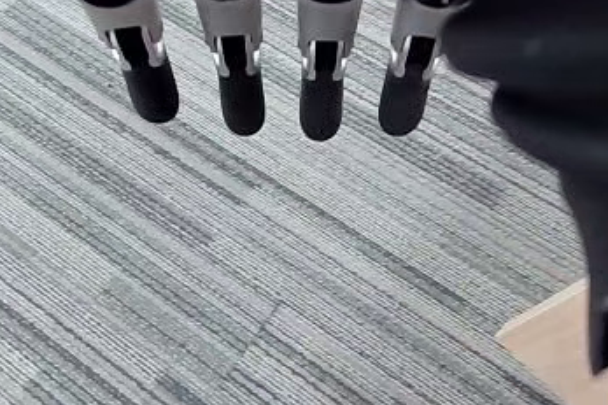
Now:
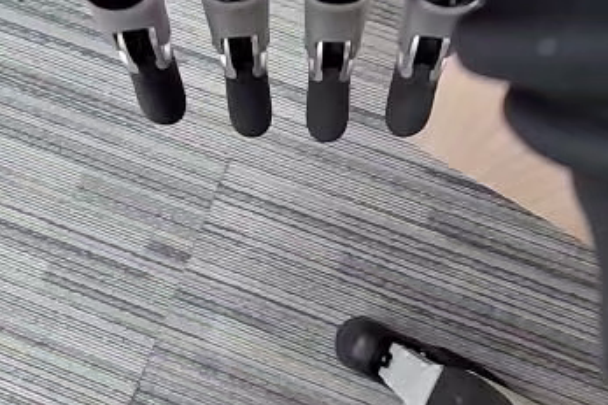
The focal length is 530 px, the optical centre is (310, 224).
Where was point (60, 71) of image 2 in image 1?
[126, 162]
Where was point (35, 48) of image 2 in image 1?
[109, 134]
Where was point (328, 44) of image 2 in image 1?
on the gripper
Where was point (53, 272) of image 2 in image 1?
[39, 383]
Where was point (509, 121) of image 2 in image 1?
on the gripper
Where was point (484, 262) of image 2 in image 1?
out of view
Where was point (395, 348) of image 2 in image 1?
out of view
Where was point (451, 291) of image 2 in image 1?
out of view
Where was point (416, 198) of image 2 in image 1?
out of view
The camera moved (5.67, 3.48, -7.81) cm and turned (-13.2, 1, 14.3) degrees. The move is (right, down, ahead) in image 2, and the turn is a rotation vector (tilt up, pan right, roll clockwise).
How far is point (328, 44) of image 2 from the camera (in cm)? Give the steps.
In image 1: it moves with the camera, so can't triangulate
Estimated depth ≈ 15.6 cm
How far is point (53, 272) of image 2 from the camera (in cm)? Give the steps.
In image 1: (39, 383)
Lens distortion: small
Without the rotation = (39, 383) rotated by (13.2, -1, -14.3) degrees = (73, 318)
Shift in y = 318 − 272 = 46 px
Pixels from centre = 318 − 224 = 94 px
Depth = (focal length × move down − pixels from centre × move ahead) / shift = (530 × 3.48 − 94 × (-7.81)) / 46 = (1844.4 − (-734.14)) / 46 = 2578.54 / 46 = 56.1 cm
